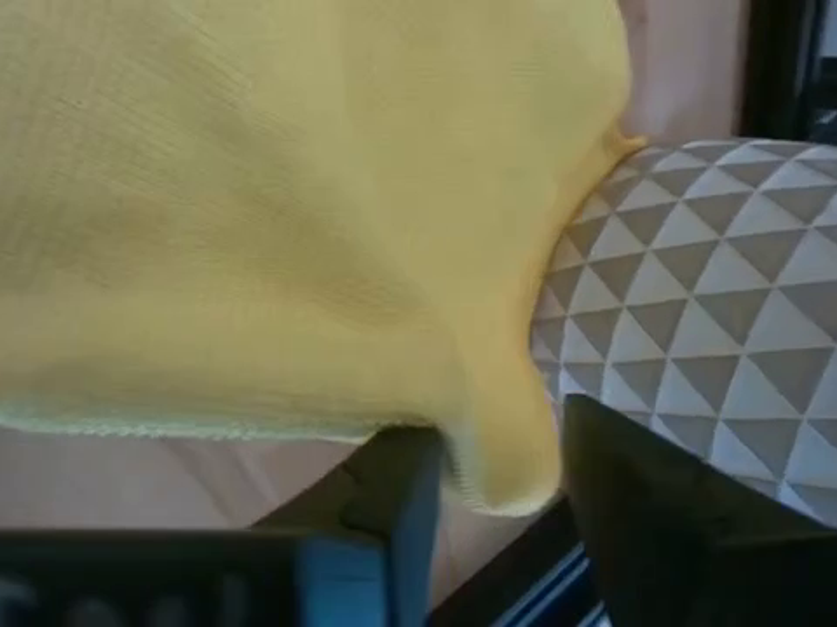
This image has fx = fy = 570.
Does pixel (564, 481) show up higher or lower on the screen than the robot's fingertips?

Lower.

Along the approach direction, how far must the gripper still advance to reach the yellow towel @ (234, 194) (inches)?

0.5 in.

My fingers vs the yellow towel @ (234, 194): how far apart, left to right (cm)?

Left 5.1 cm.

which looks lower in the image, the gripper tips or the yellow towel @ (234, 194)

The gripper tips.

